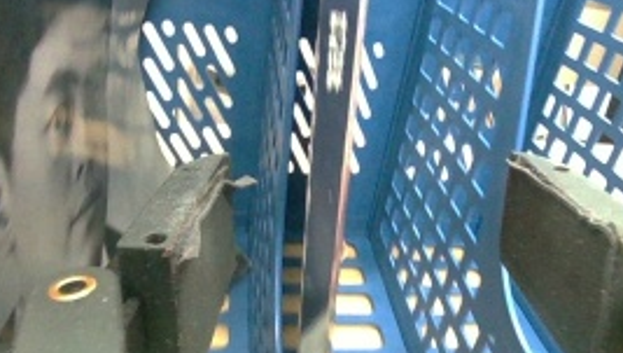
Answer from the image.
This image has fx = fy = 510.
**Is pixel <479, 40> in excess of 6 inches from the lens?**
Yep.

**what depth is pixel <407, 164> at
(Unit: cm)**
28.7 centimetres.

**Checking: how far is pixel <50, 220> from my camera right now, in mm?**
160 millimetres.

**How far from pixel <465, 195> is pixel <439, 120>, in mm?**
44 millimetres.

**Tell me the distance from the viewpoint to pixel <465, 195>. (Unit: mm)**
220 millimetres.

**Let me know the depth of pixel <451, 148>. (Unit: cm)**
23.4 centimetres.

